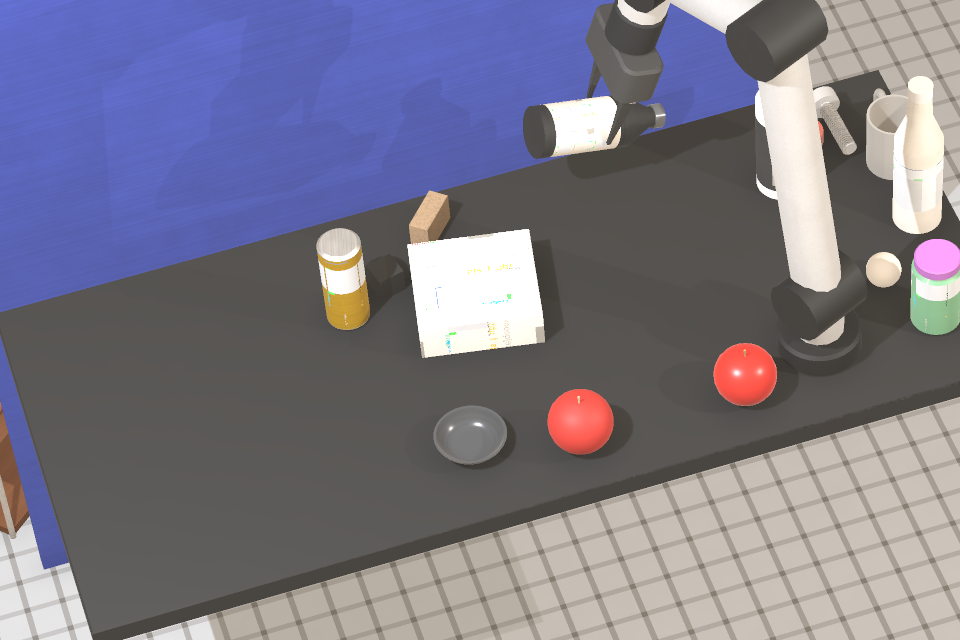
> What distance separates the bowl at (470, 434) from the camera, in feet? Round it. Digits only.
15
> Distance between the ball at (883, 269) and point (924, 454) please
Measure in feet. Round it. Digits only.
3
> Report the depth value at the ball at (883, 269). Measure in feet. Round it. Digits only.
15
